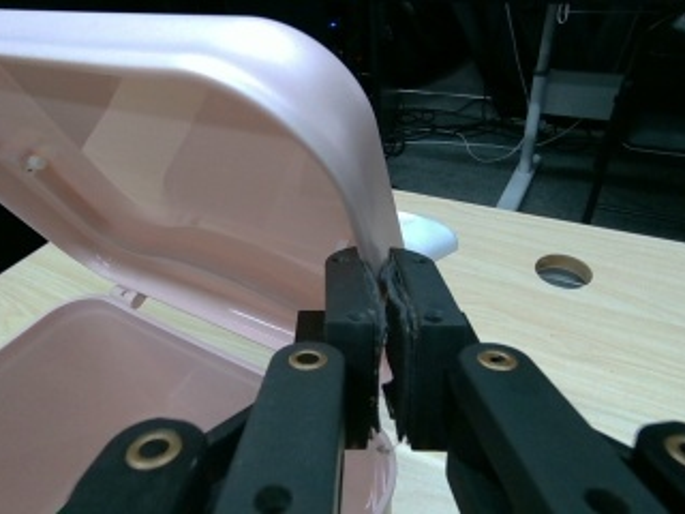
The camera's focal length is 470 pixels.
Distance, the spot at pixel [379, 198] to the spot at pixel [609, 365] in millimeters? No need to be exact. -> About 327 mm
Distance, the spot at pixel [50, 33] to the spot at pixel [247, 298] in millimeters? No need to be exact. -> About 144 mm
Distance, the spot at pixel [501, 118] to the spot at pixel [506, 328] in millimeters? No need to be exact. -> About 1823 mm
I need to know which of the spot at pixel [609, 365] and the spot at pixel [641, 232] is farther from the camera. -> The spot at pixel [641, 232]
In this picture, how far from the camera is the spot at pixel [506, 328] in millimeters? No need to be exact. -> About 387 mm
